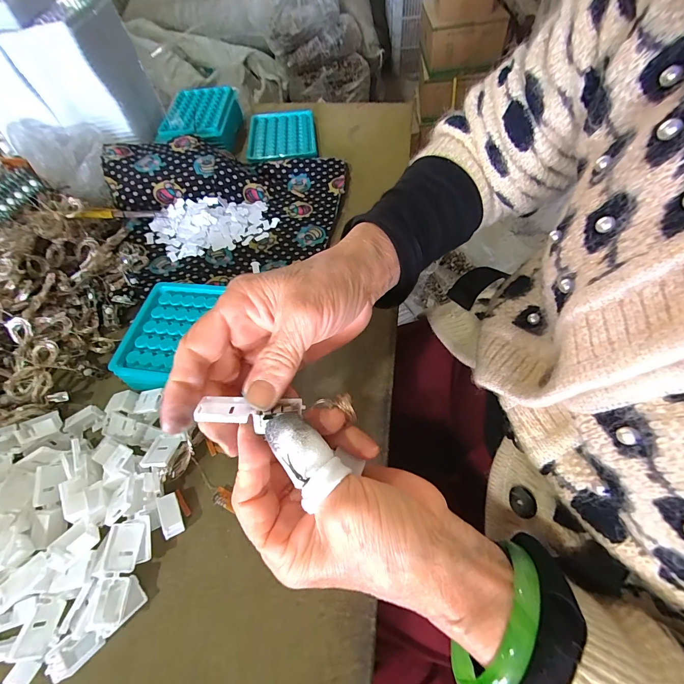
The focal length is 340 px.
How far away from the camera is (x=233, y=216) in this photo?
1.362 feet

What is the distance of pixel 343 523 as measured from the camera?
154mm

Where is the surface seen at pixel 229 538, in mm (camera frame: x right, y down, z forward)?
(-78, 137, 239)

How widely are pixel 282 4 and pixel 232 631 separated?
1.790 metres

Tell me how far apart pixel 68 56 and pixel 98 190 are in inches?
5.42

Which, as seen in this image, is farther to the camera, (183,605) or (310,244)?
(310,244)

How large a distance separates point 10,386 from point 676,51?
0.481m

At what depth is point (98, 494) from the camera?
23.7 centimetres

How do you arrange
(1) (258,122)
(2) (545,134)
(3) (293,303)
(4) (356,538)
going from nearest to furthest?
(4) (356,538) → (3) (293,303) → (2) (545,134) → (1) (258,122)

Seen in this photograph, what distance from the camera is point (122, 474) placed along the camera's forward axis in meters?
0.242

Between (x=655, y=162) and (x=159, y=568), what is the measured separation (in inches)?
14.10

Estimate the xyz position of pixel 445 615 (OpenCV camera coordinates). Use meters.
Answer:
(0.048, 0.127, 0.160)

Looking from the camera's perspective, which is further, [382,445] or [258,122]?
[258,122]

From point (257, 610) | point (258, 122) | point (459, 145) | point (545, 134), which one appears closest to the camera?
point (257, 610)

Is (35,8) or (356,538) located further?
(35,8)

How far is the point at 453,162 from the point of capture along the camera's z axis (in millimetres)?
283

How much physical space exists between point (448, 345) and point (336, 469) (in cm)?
22.8

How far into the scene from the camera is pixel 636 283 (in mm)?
150

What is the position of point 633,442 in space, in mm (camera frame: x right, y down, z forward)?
(129, 44, 152)

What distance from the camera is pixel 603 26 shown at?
0.602 feet

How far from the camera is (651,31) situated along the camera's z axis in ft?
0.509

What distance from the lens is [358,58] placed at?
1.416 m

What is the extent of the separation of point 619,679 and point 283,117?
671 millimetres
